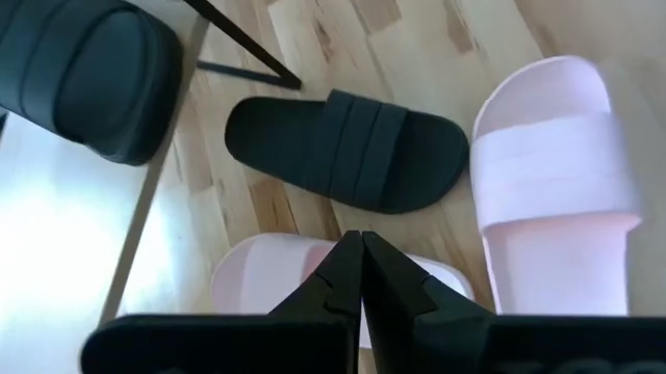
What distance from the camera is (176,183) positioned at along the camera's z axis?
424 millimetres

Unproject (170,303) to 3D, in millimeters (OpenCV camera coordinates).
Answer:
(-202, 140, 410)

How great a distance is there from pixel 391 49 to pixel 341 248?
0.297m

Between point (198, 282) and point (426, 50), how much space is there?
1.171 ft

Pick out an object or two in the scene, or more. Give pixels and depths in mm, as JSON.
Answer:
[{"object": "pink slides", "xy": [289, 268], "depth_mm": 299}, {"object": "shelf", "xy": [78, 223], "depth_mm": 263}]

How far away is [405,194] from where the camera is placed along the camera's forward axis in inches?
11.56

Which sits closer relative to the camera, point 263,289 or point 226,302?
point 263,289

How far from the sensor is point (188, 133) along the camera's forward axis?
0.424m

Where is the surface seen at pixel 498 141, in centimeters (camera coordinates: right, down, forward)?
(12.4, -3.6, 25.4)

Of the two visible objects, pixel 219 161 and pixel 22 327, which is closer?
pixel 22 327

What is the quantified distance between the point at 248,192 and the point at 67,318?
19.2 centimetres

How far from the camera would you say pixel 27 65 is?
0.662ft

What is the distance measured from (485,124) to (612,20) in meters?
0.128

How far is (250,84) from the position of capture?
1.299ft

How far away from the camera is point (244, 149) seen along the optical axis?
1.160ft

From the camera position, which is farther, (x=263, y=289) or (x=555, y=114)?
(x=263, y=289)

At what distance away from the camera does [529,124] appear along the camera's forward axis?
26.9 cm

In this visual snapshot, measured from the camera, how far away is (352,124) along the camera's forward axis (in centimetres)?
28.3
